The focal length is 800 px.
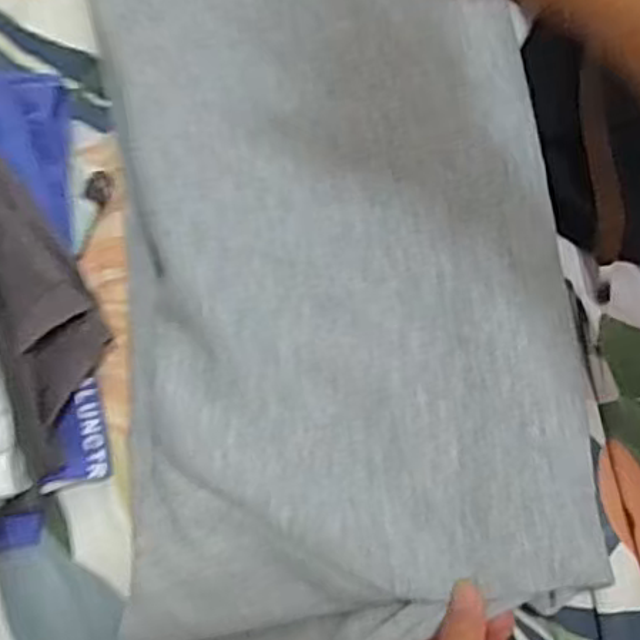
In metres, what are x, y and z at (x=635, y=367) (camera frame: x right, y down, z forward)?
(0.184, 0.027, 0.453)

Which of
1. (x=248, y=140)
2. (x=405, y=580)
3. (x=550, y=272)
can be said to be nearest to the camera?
(x=405, y=580)

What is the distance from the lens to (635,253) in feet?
1.61

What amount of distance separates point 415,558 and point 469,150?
0.728ft

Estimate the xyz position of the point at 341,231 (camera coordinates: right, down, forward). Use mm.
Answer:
(13, -46, 449)

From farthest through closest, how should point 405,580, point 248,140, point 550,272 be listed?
1. point 248,140
2. point 550,272
3. point 405,580

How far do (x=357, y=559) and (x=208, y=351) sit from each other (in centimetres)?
13.2

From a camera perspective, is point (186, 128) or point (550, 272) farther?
point (186, 128)

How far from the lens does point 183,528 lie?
400 millimetres

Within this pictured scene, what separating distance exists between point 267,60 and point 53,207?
0.15m

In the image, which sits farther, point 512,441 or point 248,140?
point 248,140

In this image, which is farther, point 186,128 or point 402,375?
point 186,128

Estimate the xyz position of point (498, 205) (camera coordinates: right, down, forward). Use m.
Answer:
(0.096, -0.060, 0.435)

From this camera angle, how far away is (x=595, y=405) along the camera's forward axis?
1.462 feet

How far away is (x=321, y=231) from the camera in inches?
17.74

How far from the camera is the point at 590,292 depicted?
0.47 meters

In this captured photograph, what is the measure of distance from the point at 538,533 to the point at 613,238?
7.24 inches

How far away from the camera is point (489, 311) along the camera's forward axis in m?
0.42

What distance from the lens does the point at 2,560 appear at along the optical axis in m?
0.43

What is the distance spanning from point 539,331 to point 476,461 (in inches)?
2.98

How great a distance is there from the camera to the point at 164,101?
0.48m

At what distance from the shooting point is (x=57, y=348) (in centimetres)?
43.9
